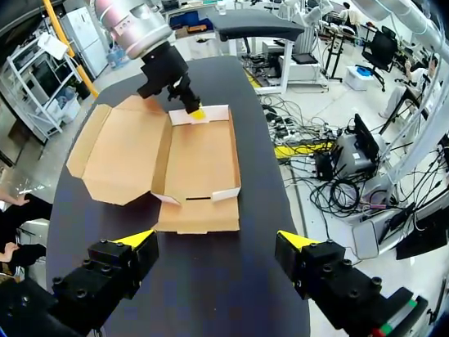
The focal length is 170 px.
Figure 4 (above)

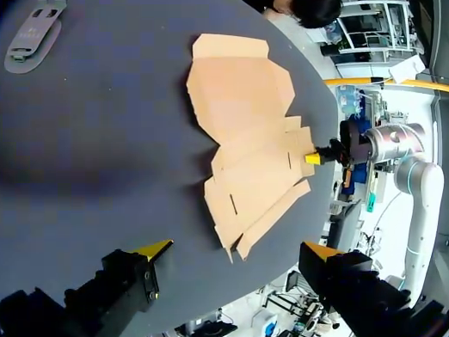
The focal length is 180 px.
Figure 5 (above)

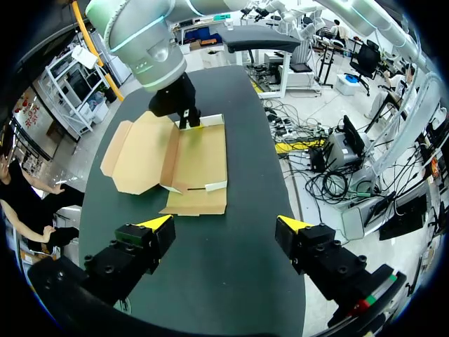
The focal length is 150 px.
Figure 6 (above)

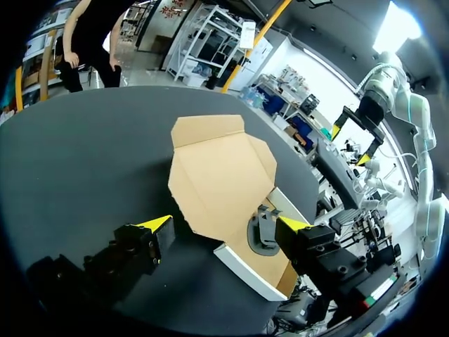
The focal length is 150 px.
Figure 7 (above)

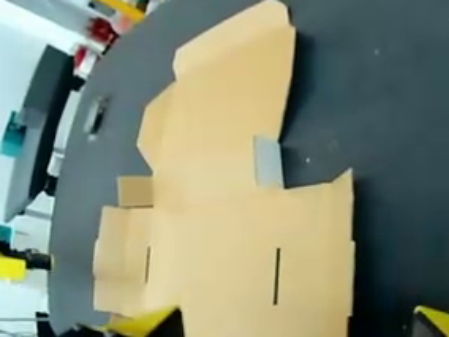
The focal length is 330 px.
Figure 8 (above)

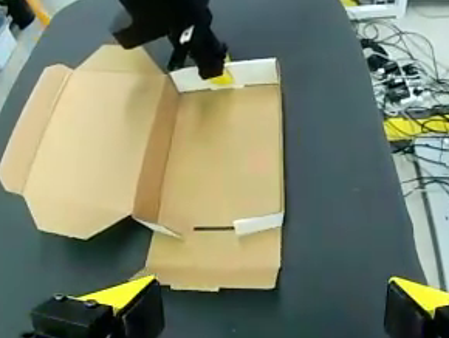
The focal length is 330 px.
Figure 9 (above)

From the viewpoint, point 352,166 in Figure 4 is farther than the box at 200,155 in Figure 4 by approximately 0.477 m.
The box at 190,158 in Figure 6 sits 0.369 m from the camera.
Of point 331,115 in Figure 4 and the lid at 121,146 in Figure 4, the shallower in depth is the lid at 121,146 in Figure 4.
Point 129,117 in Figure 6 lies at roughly 0.523 m from the camera.
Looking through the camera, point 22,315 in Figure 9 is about 0.340 m away.
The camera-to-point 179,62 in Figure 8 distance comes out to 0.439 m.
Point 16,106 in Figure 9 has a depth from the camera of 0.560 m.
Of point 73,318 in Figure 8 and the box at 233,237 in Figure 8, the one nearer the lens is the box at 233,237 in Figure 8.
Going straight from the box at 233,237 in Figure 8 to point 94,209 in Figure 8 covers 0.359 m.
